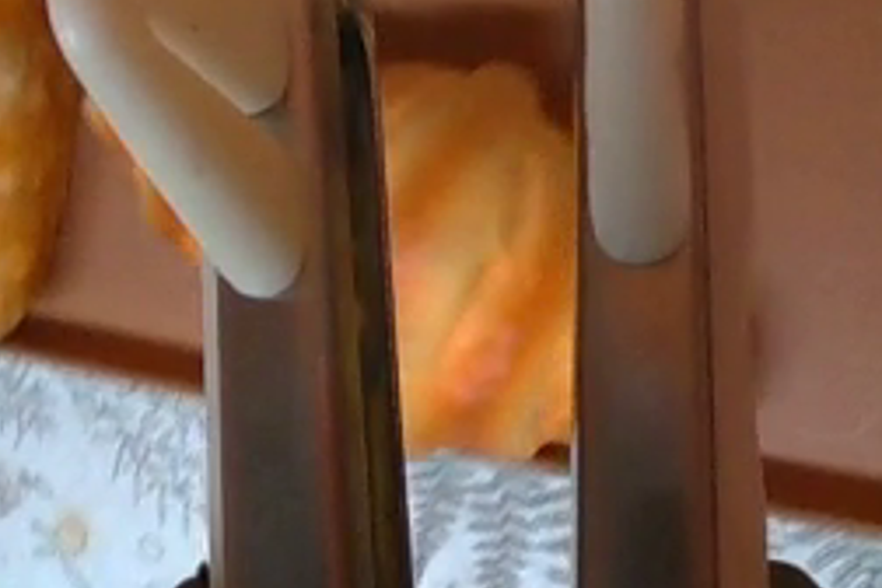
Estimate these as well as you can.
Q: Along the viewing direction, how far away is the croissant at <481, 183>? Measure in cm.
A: ~25.1 cm
